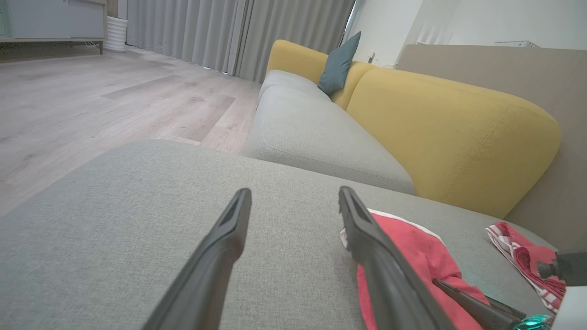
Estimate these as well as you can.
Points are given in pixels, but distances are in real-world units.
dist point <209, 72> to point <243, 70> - 1.9 feet.
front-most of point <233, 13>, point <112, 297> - Point <112, 297>.
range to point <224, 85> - 8.8 feet.
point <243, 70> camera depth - 11.4 feet.
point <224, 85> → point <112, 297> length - 9.4 feet.
